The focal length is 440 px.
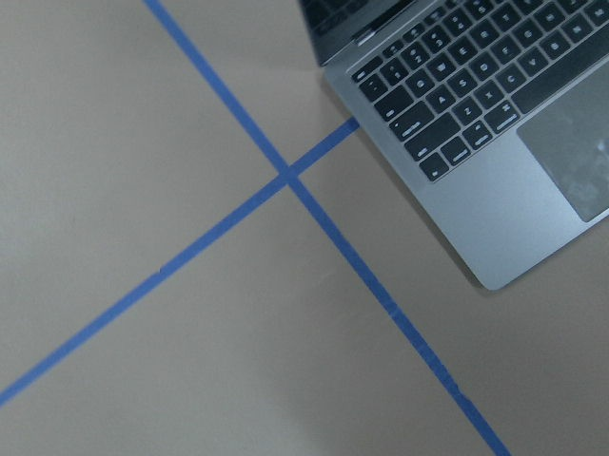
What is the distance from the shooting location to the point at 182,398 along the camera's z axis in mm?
360

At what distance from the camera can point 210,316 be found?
0.355m

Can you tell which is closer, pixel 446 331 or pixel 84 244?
pixel 446 331

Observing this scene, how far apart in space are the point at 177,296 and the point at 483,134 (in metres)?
0.267

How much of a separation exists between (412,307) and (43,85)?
13.61 inches

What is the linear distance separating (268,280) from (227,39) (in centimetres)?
19.1

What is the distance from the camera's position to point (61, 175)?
36.2cm

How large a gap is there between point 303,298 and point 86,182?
20.0 cm

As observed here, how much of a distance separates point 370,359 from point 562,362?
143 millimetres

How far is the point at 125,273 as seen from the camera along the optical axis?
1.181 feet

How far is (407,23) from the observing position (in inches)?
12.82

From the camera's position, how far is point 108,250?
0.361 m

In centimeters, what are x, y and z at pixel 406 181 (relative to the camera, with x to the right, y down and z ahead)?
(7.6, -3.6, 32.8)

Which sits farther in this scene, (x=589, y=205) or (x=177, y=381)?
(x=177, y=381)

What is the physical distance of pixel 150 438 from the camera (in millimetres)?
363

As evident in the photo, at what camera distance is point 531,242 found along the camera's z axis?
32.4 cm

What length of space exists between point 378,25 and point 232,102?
0.404 feet

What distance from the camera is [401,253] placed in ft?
1.106

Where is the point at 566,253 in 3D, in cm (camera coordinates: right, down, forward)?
(19.4, 1.7, 32.6)

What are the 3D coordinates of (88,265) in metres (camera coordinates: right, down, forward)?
(-0.177, 0.029, 0.363)

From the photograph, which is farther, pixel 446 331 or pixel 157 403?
pixel 157 403
